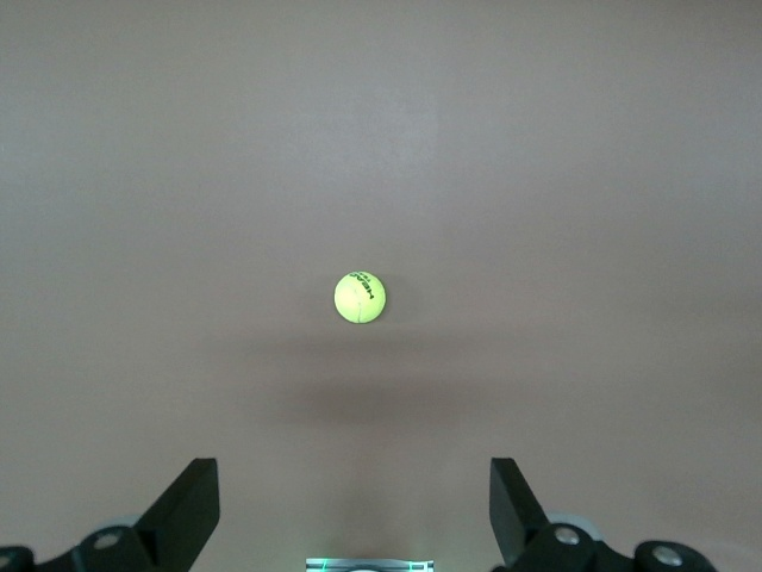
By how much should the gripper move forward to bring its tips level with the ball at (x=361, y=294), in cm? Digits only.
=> 41.8
